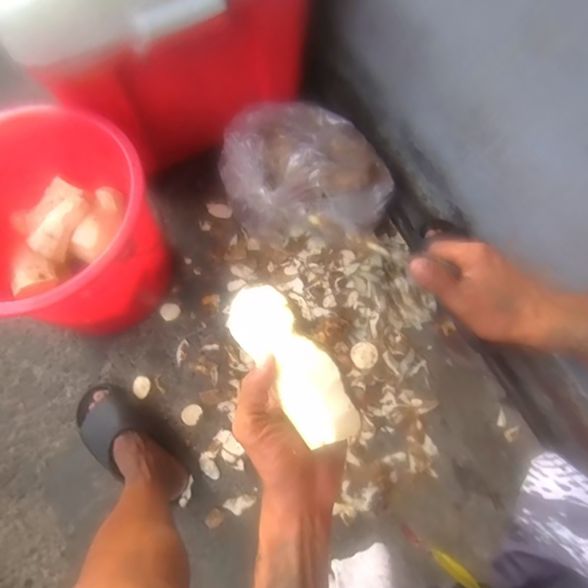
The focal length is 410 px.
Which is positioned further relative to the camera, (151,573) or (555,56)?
(555,56)

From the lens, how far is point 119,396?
718 millimetres

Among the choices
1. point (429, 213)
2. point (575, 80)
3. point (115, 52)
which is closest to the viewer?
point (575, 80)

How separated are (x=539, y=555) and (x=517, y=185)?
46.1 cm

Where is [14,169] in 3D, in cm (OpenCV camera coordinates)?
(-44.7, -20.0, 66.0)

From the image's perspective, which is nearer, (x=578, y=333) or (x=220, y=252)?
(x=578, y=333)

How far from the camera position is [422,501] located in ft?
2.241

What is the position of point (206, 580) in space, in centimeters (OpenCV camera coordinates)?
(-13.7, 44.9, 64.7)

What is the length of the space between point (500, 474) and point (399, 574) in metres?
0.229

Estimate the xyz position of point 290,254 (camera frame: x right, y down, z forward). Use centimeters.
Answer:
(-0.6, -7.5, 78.9)

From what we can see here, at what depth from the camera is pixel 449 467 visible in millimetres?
693

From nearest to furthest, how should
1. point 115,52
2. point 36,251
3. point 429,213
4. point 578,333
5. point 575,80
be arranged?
point 578,333
point 575,80
point 115,52
point 36,251
point 429,213

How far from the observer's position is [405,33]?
2.160 ft

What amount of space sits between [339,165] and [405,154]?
166 mm

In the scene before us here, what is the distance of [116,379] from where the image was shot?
75.8 cm

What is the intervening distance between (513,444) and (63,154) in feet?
2.928

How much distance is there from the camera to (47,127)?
2.155 feet

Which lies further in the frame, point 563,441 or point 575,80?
point 563,441

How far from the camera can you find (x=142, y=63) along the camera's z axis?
0.620 metres

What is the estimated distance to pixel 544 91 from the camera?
488 mm

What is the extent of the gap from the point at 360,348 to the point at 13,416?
62.1 centimetres

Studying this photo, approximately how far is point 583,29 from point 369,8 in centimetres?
39.8

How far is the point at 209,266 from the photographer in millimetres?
819
